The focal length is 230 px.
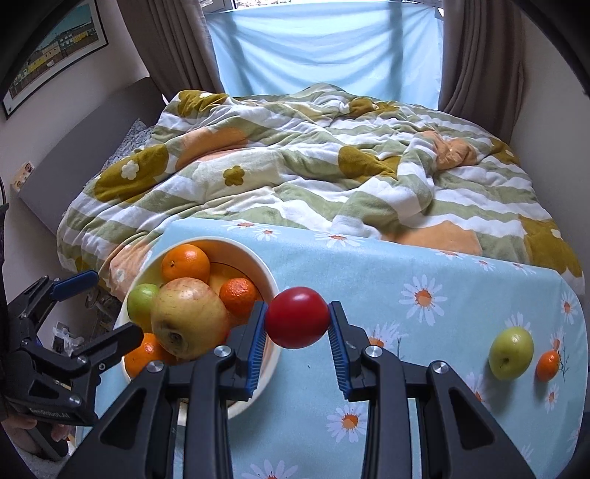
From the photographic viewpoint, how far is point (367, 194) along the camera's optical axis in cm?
43.0

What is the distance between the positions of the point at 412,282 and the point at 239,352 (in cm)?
20.0

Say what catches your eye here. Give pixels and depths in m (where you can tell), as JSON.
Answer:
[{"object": "small mandarin", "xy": [548, 365]}, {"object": "red tomato", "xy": [298, 322], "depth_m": 0.098}, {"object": "striped flowered quilt", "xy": [295, 166], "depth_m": 0.595}, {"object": "green apple", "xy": [511, 353]}, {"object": "bowl", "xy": [271, 284], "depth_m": 0.198}]

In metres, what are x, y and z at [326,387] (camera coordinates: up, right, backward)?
(-0.120, 0.028, -0.174)

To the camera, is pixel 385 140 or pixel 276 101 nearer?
pixel 385 140

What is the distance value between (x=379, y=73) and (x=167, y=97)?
1311 millimetres

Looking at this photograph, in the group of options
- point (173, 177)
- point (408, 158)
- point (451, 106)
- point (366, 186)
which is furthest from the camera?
point (451, 106)

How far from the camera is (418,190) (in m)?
0.438

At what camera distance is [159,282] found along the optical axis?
24.0 cm

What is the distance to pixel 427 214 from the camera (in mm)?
484

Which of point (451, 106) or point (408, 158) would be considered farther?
point (451, 106)

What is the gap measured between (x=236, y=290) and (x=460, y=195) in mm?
635

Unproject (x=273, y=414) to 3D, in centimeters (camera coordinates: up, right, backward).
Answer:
(-14.7, -2.0, -16.5)

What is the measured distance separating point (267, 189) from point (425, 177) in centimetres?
42.5

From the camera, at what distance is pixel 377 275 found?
0.742 feet

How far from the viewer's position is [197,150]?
0.662 metres

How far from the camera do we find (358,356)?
73 mm

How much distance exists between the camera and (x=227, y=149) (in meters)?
0.690
